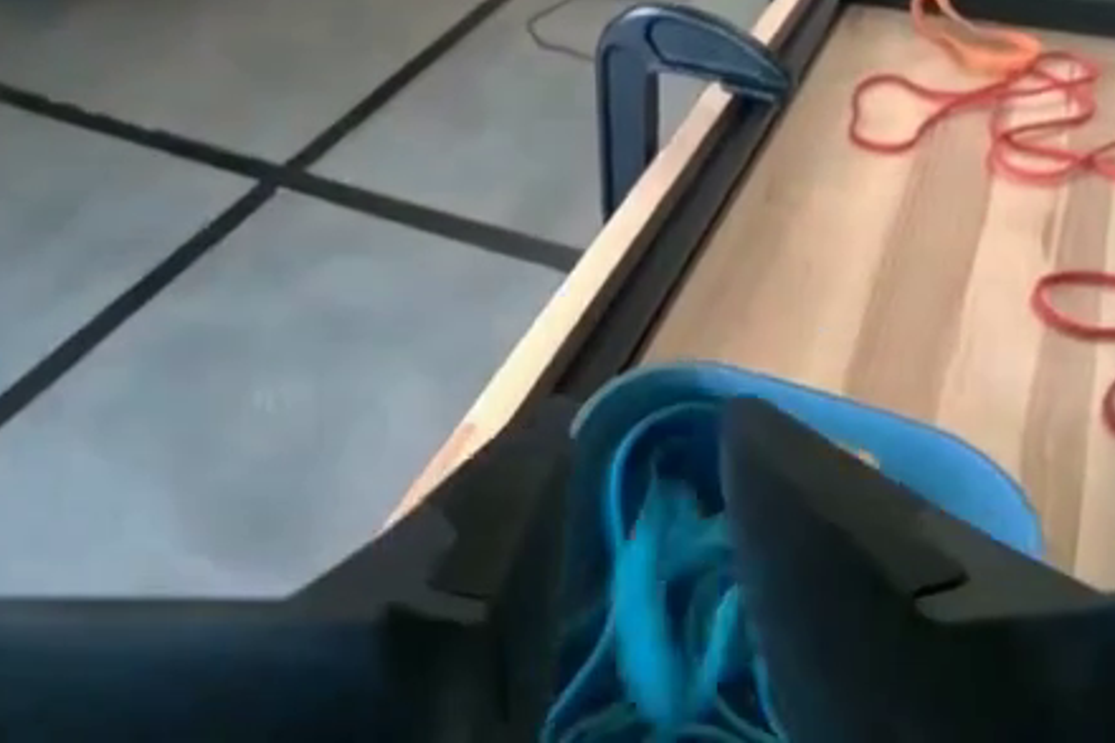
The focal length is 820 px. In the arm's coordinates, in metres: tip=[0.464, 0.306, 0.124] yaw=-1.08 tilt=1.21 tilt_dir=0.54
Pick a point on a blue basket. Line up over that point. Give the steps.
Blue basket: at (926, 460)
Going straight down, the gripper lands at: (682, 714)
Gap right in the image ~ 0.060 m
Gap up in the image ~ 0.046 m
Image right, in the arm's axes = (cos(yaw), sin(yaw)) = (cos(-1.08), sin(-1.08)) = (0.471, -0.882)
Image up, in the arm's axes = (-sin(yaw), cos(yaw)) = (0.882, 0.471)
Move = gap right * image right + gap up * image up = 0.060 * (0.471, -0.882) + 0.046 * (0.882, 0.471) = (0.069, -0.031) m
New position = tip + move = (0.464, 0.306) + (0.069, -0.031) = (0.533, 0.275) m
Length of the move = sqrt(0.069**2 + (-0.031)**2) = 0.076 m
Already lined up (within 0.02 m)? 0.076 >= 0.02, so no
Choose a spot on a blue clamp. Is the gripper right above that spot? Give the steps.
Blue clamp: at (662, 36)
Going straight down, the gripper lands at: (682, 714)
Gap right in the image ~ 0.018 m (measured in the arm's xy plane; from this camera angle, the point appears left of the landing spot)
Gap up in the image ~ 0.302 m
Image right, in the arm's axes = (cos(yaw), sin(yaw)) = (cos(-1.08), sin(-1.08)) = (0.471, -0.882)
Image up, in the arm's axes = (-sin(yaw), cos(yaw)) = (0.882, 0.471)
Move = gap right * image right + gap up * image up = 0.018 * (0.471, -0.882) + 0.302 * (0.882, 0.471) = (0.275, 0.126) m
New position = tip + move = (0.464, 0.306) + (0.275, 0.126) = (0.739, 0.432) m
Length of the move = sqrt(0.275**2 + 0.126**2) = 0.302 m
Lined up (within 0.02 m)? 0.302 >= 0.02, so no
